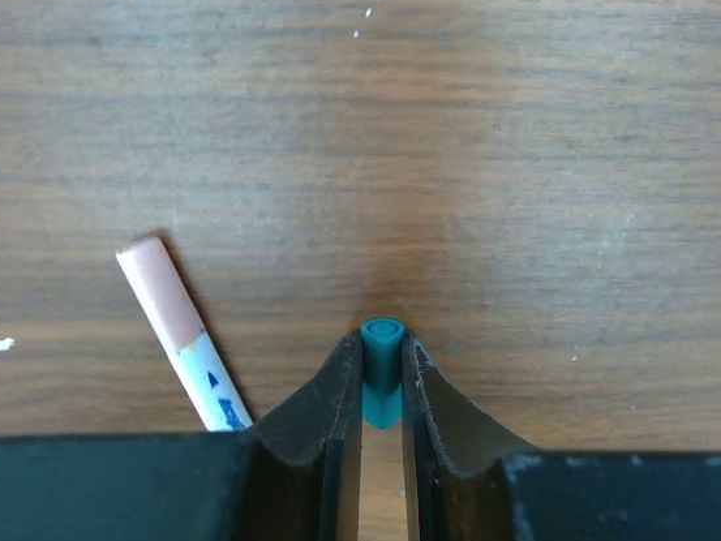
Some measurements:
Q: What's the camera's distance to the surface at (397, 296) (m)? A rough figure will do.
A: ~0.14 m
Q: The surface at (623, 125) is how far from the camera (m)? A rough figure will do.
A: ~0.12 m
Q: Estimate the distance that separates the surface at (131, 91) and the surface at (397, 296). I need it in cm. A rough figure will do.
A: ~9 cm
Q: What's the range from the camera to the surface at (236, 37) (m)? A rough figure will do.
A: ~0.12 m
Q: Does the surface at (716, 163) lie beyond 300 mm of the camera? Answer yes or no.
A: no
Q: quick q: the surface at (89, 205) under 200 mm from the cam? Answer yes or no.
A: yes
